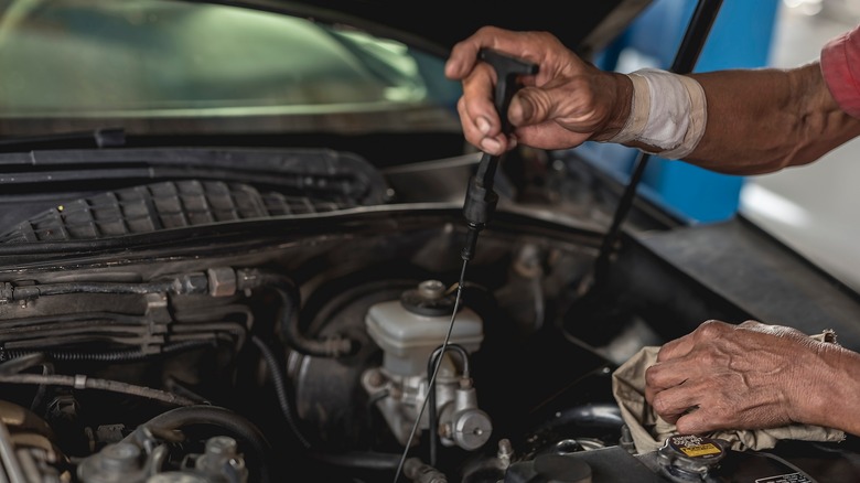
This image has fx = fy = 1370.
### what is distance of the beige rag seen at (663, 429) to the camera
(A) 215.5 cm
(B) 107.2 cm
(B)

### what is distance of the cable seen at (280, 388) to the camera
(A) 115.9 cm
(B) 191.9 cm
(A)

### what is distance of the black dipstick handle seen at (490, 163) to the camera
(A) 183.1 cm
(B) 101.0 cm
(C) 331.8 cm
(B)

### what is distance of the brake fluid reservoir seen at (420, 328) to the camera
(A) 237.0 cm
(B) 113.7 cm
(B)

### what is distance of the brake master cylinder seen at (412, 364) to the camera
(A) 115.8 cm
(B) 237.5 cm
(A)

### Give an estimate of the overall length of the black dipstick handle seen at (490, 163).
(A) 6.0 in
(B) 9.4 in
(A)

